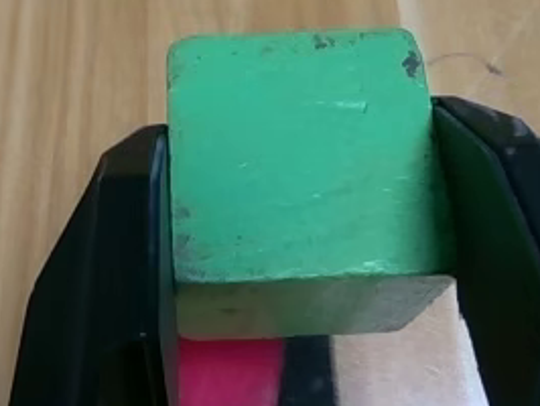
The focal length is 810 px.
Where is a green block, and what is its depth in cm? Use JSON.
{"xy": [307, 195], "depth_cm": 12.3}
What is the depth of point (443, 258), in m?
0.119
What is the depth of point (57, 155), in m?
0.235
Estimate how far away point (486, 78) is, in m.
0.244
